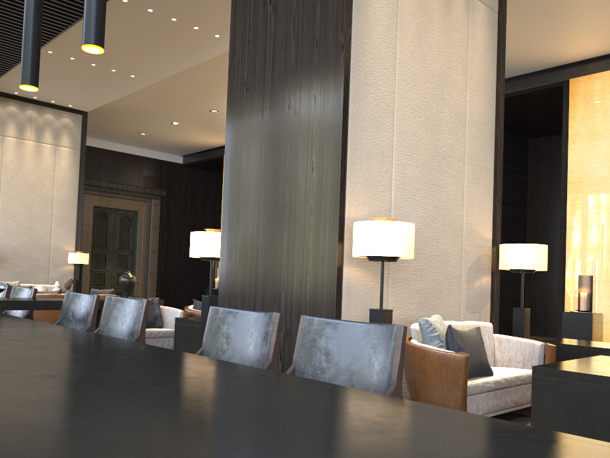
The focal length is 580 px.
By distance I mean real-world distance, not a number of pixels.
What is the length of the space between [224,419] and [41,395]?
1.32 ft

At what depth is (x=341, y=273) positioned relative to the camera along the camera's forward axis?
3770 millimetres

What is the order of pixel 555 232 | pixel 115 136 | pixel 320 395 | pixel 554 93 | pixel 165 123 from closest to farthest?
pixel 320 395 → pixel 554 93 → pixel 555 232 → pixel 165 123 → pixel 115 136

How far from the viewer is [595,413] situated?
302 centimetres

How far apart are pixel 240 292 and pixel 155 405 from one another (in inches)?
130

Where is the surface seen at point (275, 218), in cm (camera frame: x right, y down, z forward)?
(-21, -8, 417)

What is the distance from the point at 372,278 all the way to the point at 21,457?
3335 millimetres

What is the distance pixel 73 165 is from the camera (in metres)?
11.6

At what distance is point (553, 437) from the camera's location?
98 cm

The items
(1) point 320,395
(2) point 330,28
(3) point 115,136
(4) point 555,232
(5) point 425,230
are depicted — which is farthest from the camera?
(3) point 115,136

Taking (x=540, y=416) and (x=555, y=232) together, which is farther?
(x=555, y=232)

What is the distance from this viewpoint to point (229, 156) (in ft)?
15.2

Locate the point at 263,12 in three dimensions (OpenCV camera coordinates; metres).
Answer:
(-0.31, -1.63, 4.48)

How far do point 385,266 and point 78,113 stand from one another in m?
9.53

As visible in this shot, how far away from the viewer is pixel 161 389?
126 cm

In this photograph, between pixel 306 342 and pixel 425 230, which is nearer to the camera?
pixel 306 342

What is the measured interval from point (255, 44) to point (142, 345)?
121 inches

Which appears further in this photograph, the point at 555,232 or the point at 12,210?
the point at 555,232

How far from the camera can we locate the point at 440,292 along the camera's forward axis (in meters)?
4.55

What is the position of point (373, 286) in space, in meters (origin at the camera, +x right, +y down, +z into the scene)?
(0.47, 0.40, 3.98)

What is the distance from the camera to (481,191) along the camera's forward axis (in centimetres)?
503

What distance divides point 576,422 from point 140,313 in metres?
2.36

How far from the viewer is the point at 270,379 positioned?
144 cm
